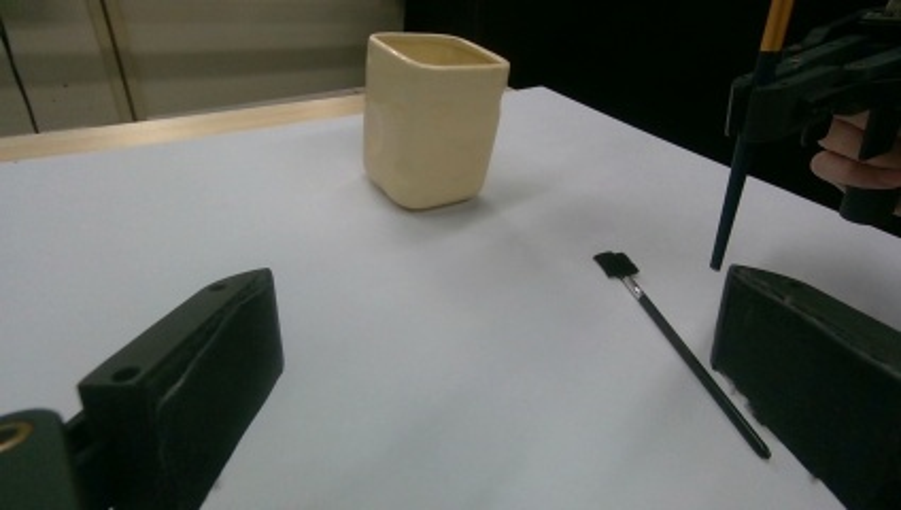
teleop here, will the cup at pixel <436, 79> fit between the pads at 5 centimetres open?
No
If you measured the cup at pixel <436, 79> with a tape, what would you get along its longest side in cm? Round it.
About 14 centimetres
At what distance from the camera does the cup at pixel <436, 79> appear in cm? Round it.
About 29 centimetres
